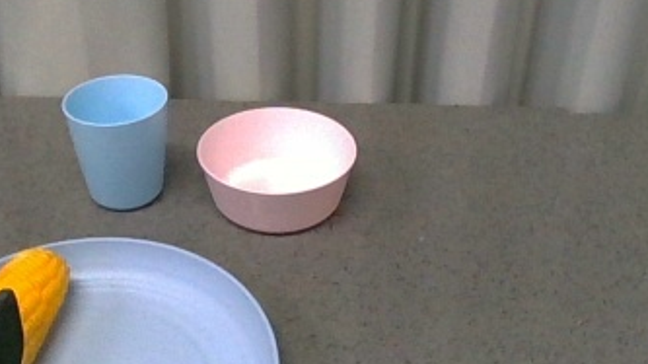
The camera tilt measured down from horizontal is 34 degrees.
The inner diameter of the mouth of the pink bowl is 120 mm.
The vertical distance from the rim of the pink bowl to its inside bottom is 39 mm.
